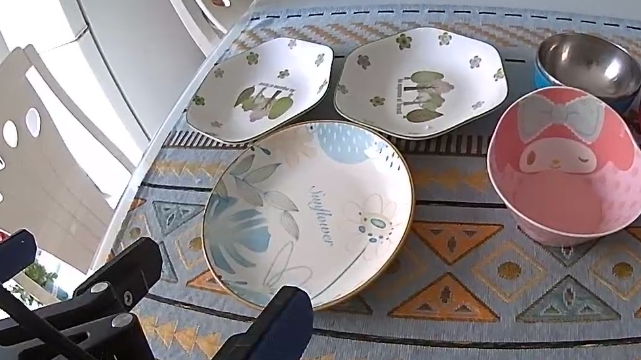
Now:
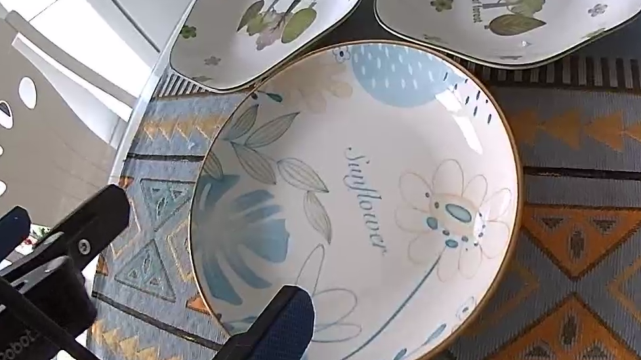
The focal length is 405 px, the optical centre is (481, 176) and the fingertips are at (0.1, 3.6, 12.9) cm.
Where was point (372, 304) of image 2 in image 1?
[321, 275]
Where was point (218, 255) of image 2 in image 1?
[220, 245]
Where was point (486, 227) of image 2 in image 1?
[392, 229]
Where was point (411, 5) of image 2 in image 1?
[357, 100]
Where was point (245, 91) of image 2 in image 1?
[241, 147]
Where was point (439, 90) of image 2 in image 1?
[371, 153]
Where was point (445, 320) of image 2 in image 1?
[360, 281]
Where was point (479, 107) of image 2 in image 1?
[393, 162]
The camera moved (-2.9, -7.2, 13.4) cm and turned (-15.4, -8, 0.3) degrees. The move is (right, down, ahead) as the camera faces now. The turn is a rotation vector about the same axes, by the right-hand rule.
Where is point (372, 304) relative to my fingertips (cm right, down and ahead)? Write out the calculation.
Same point in image 1: (321, 275)
Lens distortion: large, but it mostly cancels out here
Without the rotation = (321, 275) rotated by (15.4, 8, -0.3) degrees = (387, 163)
Parallax in y = 163 - 304 = -141 px
Pixels from centre = 163 - 176 = -13 px
Depth = (focal length · move down - pixels from centre · move ahead) / parallax = (405 · (-7.2) - (-13) · 13.4) / (-141) = (-2916 - (-174.2)) / (-141) = -2741.8 / (-141) = 19.4 cm
Right of the camera ≈ -5.6 cm
Down from the camera ≈ 6.5 cm
From the fingertips = (right, down, depth) - fingertips = (-5.6, 6.5, 19.4) - (0.1, 3.6, 12.9) = (-5.7, 2.9, 6.5) cm
Between the fingers? no
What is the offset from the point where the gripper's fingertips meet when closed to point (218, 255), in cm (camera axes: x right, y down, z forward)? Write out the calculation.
Same point in image 1: (220, 245)
Lens distortion: large, but it mostly cancels out here
Without the rotation = (220, 245) rotated by (15.4, 8, -0.3) degrees = (296, 135)
Parallax in y = 135 - 255 = -120 px
Pixels from centre = 135 - 176 = -41 px
Depth = (focal length · move down - pixels from centre · move ahead) / parallax = (405 · (-7.2) - (-41) · 13.4) / (-120) = (-2916 - (-549.4)) / (-120) = -2366.6 / (-120) = 19.7 cm
Right of the camera ≈ -15.3 cm
Down from the camera ≈ 4.6 cm
From the fingertips = (right, down, depth) - fingertips = (-15.3, 4.6, 19.7) - (0.1, 3.6, 12.9) = (-15.4, 1.0, 6.8) cm
Between the fingers? no
